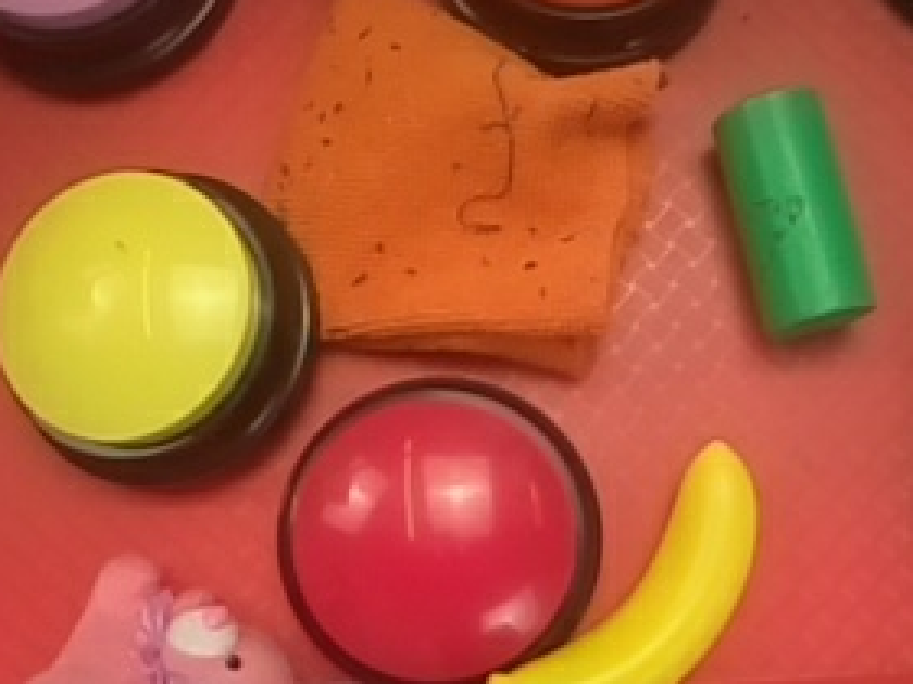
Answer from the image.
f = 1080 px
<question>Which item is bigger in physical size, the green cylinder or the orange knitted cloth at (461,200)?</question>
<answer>The orange knitted cloth</answer>
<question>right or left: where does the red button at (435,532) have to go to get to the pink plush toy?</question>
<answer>Left</answer>
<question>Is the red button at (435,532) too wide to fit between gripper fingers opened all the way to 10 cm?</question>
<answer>No</answer>
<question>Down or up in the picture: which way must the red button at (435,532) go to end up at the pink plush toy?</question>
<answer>Down</answer>
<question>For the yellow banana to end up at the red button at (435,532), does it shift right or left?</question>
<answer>Left</answer>
